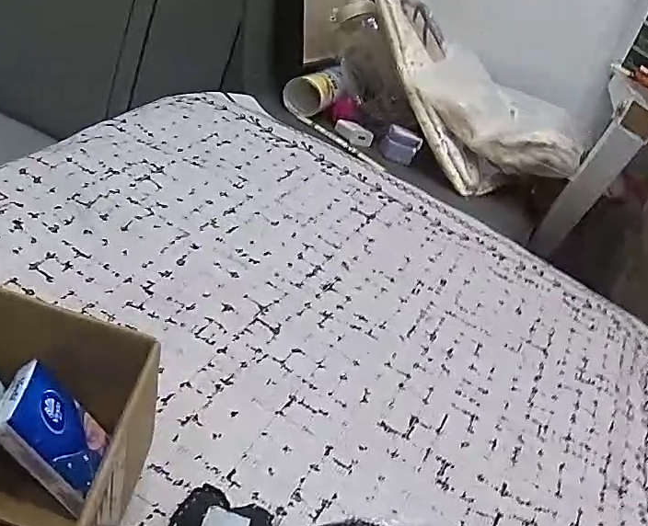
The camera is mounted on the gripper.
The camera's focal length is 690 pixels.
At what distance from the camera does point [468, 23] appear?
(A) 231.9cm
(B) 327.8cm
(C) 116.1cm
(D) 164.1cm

C

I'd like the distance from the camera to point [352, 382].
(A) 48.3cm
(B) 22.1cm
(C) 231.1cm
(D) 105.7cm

A

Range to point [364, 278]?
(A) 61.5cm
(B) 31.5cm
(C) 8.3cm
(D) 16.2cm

A

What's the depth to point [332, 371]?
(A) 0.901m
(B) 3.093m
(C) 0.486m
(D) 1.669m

C

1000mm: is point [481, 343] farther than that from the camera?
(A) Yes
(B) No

B

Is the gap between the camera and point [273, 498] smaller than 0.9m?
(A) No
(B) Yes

B

